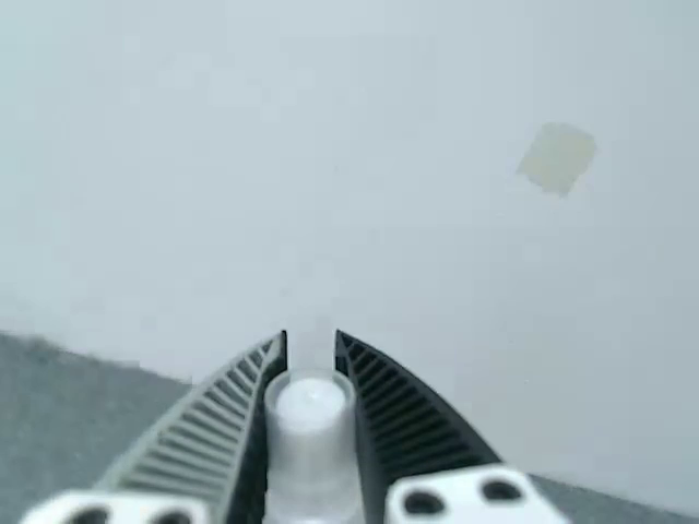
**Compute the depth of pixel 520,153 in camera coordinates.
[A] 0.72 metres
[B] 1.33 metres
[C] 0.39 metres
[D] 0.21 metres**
[C]

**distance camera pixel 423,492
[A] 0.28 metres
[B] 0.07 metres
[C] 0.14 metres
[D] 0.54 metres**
[B]

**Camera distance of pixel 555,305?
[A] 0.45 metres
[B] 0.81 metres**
[A]

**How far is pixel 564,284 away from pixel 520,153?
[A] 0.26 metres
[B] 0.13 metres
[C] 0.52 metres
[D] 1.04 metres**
[B]

